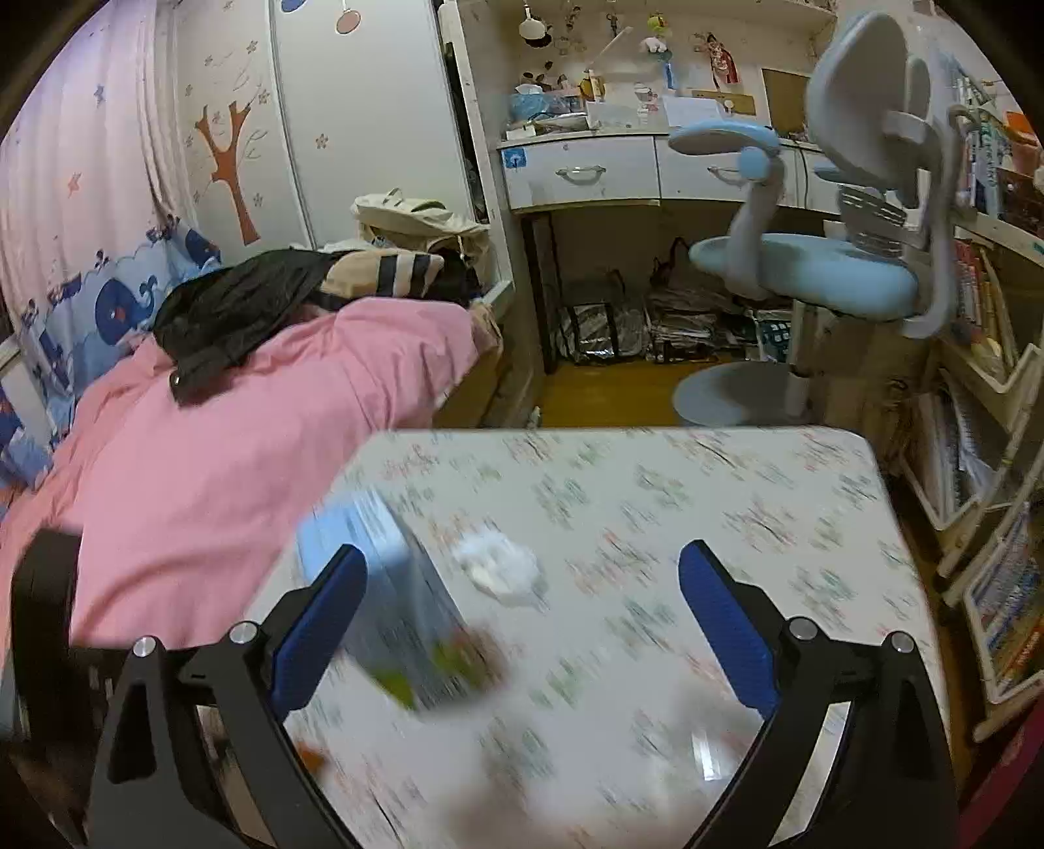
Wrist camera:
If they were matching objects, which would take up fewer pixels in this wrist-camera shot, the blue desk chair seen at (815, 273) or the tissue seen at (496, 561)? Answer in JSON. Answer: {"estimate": "the blue desk chair"}
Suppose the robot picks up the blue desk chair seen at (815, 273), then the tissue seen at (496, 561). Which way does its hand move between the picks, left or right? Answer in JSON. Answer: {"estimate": "left"}
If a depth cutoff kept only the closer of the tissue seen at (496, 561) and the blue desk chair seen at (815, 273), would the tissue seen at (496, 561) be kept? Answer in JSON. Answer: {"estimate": "yes"}
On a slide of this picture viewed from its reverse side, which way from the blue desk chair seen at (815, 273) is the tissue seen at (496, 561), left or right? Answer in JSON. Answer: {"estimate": "right"}
